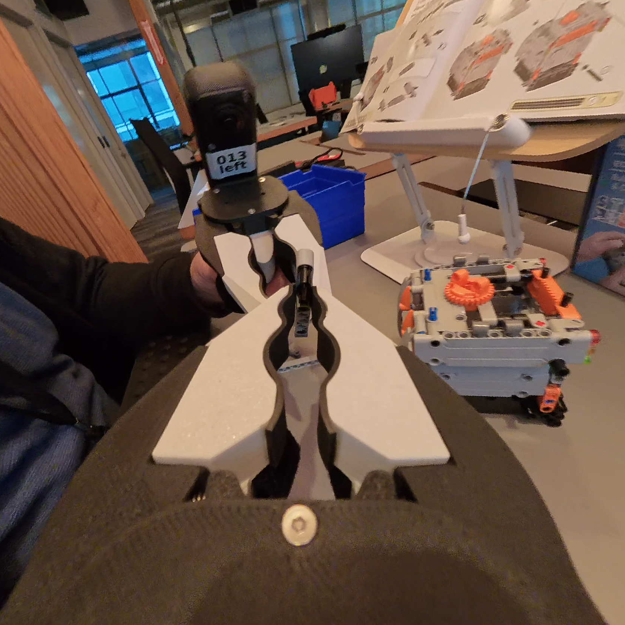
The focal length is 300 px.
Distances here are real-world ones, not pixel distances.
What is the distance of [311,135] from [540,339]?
1.867 m

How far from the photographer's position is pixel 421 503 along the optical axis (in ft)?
0.184

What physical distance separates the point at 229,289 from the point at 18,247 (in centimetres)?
31.1

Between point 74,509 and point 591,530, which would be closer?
point 74,509

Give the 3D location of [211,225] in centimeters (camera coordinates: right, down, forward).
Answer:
(-8.0, -6.8, 23.5)

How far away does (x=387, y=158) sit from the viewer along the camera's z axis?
2.729 ft

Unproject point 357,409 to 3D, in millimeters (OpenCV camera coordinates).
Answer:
(11, 24, 74)

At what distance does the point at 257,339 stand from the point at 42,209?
749mm

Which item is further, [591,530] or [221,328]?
[221,328]

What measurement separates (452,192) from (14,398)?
0.735 m

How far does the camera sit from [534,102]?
23.5 cm

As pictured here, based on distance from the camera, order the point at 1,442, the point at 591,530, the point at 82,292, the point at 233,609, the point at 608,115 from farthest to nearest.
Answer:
1. the point at 82,292
2. the point at 1,442
3. the point at 608,115
4. the point at 591,530
5. the point at 233,609

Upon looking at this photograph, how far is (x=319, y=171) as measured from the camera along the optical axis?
0.640m

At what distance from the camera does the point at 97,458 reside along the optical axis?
61mm

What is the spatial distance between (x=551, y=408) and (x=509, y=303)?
7.8 centimetres

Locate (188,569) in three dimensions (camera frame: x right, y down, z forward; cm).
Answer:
(-1.8, 3.8, 4.3)

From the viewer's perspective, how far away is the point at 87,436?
286 millimetres

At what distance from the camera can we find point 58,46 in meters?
4.045

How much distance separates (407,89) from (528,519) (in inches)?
15.73

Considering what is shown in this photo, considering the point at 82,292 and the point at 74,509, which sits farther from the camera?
the point at 82,292

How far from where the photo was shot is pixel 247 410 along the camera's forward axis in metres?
0.073

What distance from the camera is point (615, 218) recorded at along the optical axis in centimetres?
28.6

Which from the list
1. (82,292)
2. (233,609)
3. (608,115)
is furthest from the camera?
(82,292)
